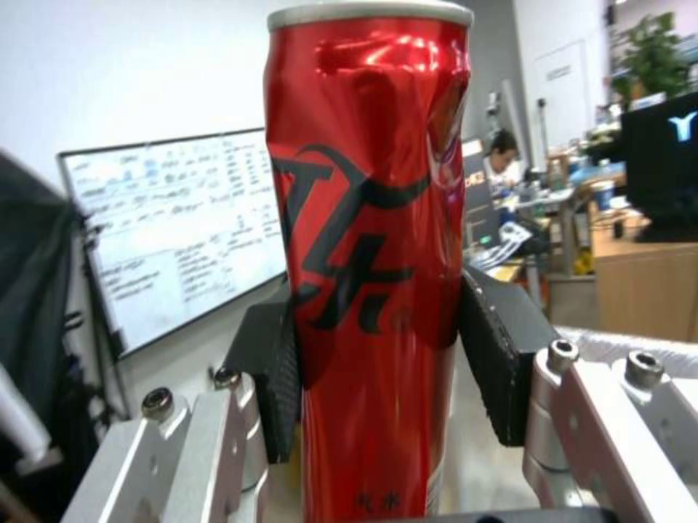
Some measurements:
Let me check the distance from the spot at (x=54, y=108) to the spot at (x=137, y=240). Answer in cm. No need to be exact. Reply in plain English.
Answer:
The 3D distance between the spot at (x=54, y=108) and the spot at (x=137, y=240) comes to 65 cm.
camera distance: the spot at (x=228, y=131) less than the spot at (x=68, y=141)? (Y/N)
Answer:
N
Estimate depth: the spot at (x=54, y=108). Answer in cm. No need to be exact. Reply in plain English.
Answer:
The image puts the spot at (x=54, y=108) at a depth of 187 cm.
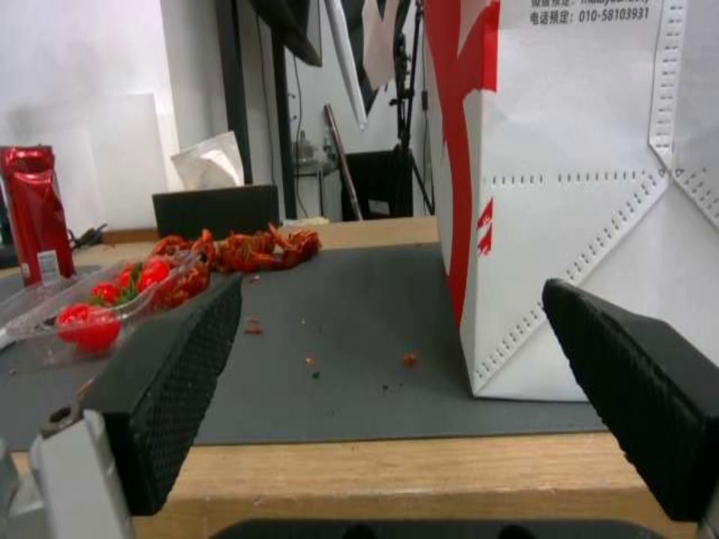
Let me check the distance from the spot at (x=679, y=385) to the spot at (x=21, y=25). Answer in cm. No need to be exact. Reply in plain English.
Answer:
The 3D distance between the spot at (x=679, y=385) and the spot at (x=21, y=25) comes to 112 cm.
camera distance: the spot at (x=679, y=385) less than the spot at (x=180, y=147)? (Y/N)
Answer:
Y
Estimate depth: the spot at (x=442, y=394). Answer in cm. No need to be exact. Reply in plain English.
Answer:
The image puts the spot at (x=442, y=394) at a depth of 25 cm.
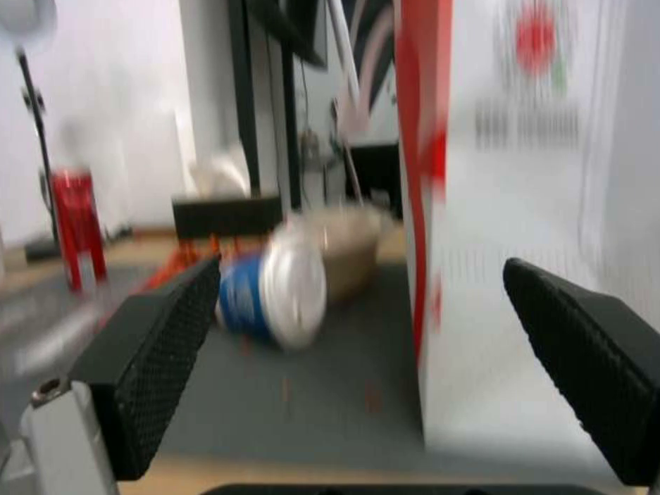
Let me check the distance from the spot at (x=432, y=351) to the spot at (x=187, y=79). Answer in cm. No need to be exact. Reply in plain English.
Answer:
The 3D distance between the spot at (x=432, y=351) and the spot at (x=187, y=79) comes to 84 cm.
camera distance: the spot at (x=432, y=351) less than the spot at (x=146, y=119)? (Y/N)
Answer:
Y
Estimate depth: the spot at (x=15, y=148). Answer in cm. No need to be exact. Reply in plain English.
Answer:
The image puts the spot at (x=15, y=148) at a depth of 92 cm.
